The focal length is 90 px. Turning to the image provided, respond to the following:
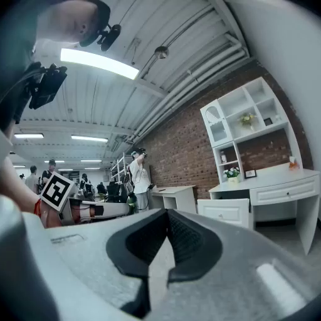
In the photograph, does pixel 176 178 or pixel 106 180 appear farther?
pixel 106 180

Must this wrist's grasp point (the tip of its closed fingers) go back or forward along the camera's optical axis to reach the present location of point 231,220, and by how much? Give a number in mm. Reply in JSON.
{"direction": "forward", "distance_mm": 377}

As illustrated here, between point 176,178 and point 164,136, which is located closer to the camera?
point 176,178

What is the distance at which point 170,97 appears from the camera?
6.107ft

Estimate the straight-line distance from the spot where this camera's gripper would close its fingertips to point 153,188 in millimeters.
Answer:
1904

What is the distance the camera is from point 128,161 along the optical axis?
3350mm

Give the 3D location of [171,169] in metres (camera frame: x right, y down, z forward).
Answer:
(0.263, 0.220, 2.257)

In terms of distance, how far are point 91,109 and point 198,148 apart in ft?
9.29

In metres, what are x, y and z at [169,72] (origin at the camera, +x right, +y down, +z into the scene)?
(0.138, -1.771, 1.485)

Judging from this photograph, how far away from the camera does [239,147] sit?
1.12 meters

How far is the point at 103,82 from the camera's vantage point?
145.7cm

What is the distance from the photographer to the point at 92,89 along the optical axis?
152.6cm

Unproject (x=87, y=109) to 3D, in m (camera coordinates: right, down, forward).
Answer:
(-1.962, -1.344, 2.015)

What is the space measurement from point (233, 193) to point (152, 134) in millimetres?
2620

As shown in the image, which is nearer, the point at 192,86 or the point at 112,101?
the point at 192,86

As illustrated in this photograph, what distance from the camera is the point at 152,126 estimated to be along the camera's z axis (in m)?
2.68

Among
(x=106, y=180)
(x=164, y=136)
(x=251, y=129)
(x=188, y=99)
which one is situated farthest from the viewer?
(x=106, y=180)

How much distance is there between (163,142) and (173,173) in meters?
0.88

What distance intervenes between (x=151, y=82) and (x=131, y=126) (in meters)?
1.81

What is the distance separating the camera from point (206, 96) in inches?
59.79

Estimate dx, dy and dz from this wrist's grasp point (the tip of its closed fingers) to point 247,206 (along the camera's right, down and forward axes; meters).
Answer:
(0.530, 0.237, 0.308)

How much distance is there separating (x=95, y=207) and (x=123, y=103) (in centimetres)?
267.1

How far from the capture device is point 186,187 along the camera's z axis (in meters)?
1.68

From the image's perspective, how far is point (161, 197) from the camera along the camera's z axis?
81.87 inches

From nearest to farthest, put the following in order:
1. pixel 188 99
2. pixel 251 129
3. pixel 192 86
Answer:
pixel 251 129
pixel 192 86
pixel 188 99

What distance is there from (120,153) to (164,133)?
10.303 feet

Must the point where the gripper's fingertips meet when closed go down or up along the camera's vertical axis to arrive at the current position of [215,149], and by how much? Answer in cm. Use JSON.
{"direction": "up", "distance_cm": 20.7}
